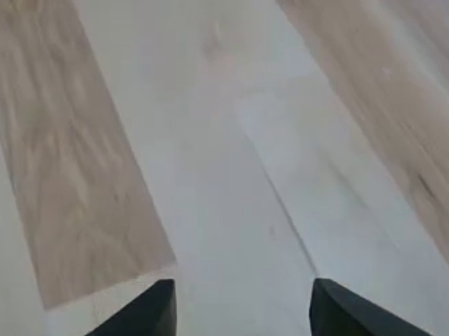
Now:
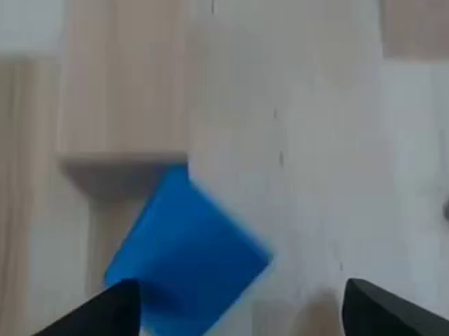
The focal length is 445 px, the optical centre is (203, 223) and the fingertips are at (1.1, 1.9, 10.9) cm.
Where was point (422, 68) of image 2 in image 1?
[83, 304]
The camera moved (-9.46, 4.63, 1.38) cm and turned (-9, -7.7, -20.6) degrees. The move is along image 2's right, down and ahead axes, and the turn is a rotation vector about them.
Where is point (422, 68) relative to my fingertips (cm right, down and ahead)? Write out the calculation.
Same point in image 1: (83, 304)
Lens distortion: small
Without the rotation = (83, 304) rotated by (9, 7.7, 20.6) degrees = (137, 198)
Shift in x = 137 − 422 = -285 px
Pixels from centre = 137 − 203 = -66 px
Depth = (focal length × move right − pixels from centre × move ahead) / shift = (445 × (-9.46) − (-66) × 1.38) / (-285) = (-4209.7 − (-91.08)) / (-285) = -4118.62 / (-285) = 14.5 cm
Right of the camera = (x − centre x) × depth / focal length = (422 − 203) × 14.5 / 445 = 7.1 cm
Down from the camera = (y − centre y) × depth / focal length = (68 − 223) × 14.5 / 445 = -5.1 cm
Offset = (right, down, depth) − fingertips = (7.1, -5.1, 14.5) − (1.1, 1.9, 10.9) = (6.0, -7.0, 3.6) cm
Between the fingers? no
